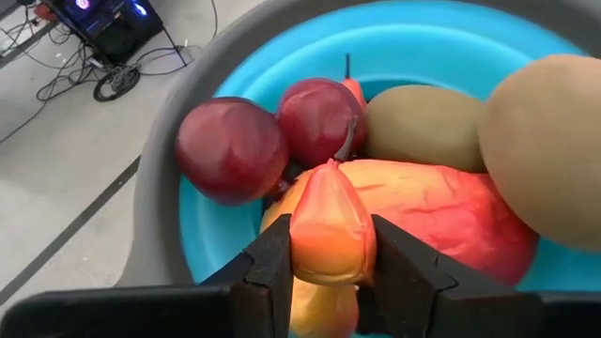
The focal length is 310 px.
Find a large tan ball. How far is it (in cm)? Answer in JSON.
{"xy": [539, 128], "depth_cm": 9.4}
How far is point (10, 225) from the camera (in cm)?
161.2
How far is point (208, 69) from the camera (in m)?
0.147
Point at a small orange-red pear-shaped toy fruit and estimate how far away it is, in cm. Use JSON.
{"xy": [332, 231], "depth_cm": 8.9}
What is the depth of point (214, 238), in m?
0.129
